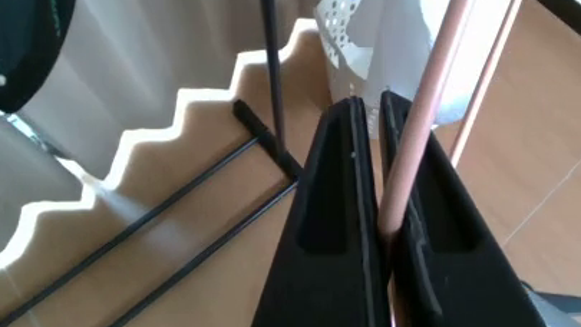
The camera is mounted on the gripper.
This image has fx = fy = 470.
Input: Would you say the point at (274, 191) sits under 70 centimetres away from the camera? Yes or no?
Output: no
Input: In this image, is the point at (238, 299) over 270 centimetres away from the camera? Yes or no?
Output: no
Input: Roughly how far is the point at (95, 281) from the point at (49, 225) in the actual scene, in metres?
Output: 0.192
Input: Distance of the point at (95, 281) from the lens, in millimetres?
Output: 1179
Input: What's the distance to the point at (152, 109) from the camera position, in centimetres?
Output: 118.4
